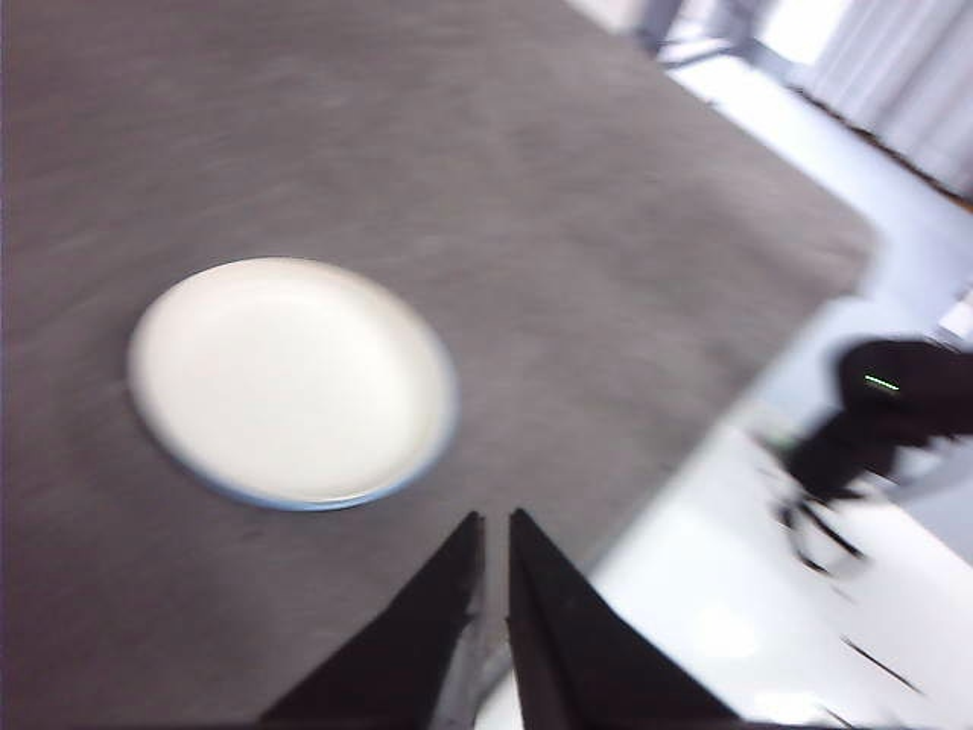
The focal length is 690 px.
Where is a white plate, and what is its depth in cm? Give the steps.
Position in the image: (289, 379)
Opposite edges: (129, 384), (453, 384)
Span in the image = 453 - 129 = 324 px
Real span ≈ 22.4 cm
Distance from the camera = focal length × real span / span in the image = 690 × 22.4 / 324 = 47.7 cm
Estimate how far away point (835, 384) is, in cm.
53.2
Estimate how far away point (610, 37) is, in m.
1.065
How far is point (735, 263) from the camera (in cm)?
78.6
